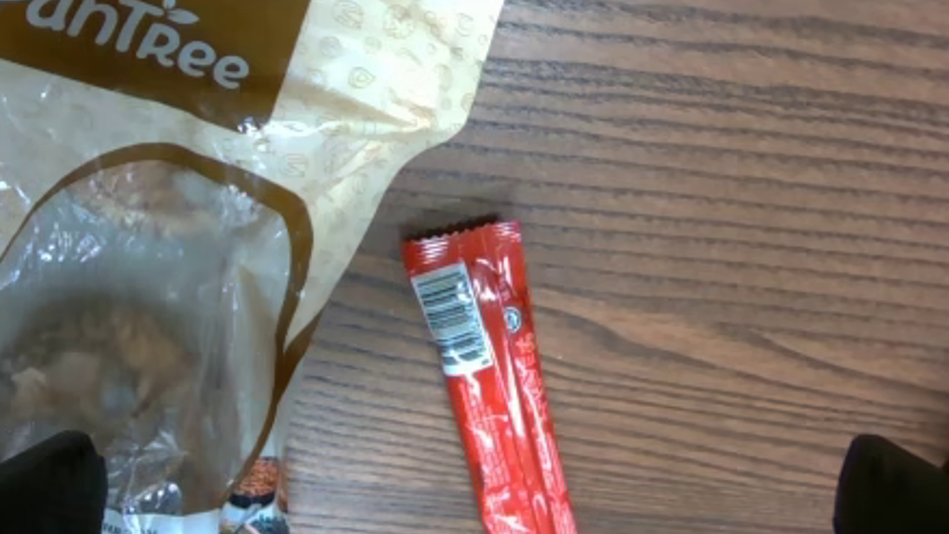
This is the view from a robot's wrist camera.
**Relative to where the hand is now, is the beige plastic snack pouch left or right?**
left

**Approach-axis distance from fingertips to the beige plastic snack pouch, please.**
approx. 79 mm

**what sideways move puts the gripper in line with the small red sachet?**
right by 2 mm

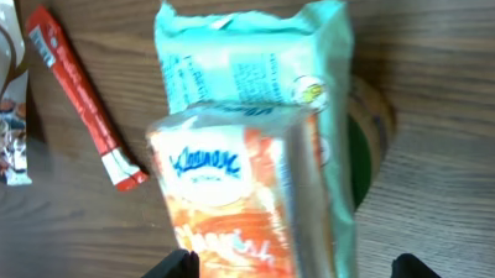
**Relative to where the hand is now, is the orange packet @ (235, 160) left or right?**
left

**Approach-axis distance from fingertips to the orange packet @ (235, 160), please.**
approx. 28 mm

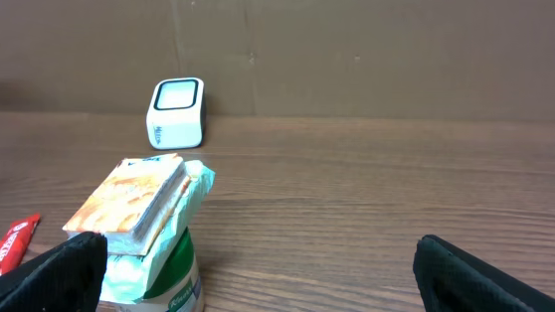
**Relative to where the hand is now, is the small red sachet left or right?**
left

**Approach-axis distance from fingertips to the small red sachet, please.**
approx. 181 mm

